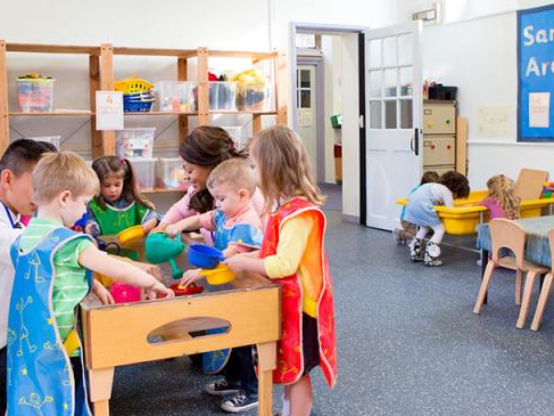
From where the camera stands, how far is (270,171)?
2.56m

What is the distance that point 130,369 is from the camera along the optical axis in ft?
12.1

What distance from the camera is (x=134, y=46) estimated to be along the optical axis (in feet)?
21.1

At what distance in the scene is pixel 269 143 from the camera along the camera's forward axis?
2.56 meters

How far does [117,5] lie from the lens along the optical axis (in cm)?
637

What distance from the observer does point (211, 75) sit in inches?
251

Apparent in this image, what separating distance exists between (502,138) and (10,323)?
19.0 ft

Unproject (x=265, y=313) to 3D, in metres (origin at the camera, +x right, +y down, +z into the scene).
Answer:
(-0.04, 0.34, 2.43)

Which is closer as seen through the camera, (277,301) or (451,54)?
(277,301)

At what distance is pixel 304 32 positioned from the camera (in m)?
7.46

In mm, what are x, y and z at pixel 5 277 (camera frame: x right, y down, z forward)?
(-978, 250, 2692)

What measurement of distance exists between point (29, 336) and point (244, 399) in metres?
1.17

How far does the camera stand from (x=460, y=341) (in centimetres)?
404

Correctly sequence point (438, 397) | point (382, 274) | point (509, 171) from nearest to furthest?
point (438, 397), point (382, 274), point (509, 171)

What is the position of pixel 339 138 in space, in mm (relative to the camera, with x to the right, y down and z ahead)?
(1007, -1116, 12062)

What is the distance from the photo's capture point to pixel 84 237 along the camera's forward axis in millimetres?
2229

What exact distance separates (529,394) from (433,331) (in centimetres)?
101

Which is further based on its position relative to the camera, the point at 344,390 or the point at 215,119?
the point at 215,119

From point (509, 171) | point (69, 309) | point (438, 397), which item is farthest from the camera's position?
point (509, 171)

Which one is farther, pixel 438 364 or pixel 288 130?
pixel 438 364

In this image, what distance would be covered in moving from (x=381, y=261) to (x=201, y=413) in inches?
132

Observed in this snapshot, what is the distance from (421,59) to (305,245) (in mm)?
4851

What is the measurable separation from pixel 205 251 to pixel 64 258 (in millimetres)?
538
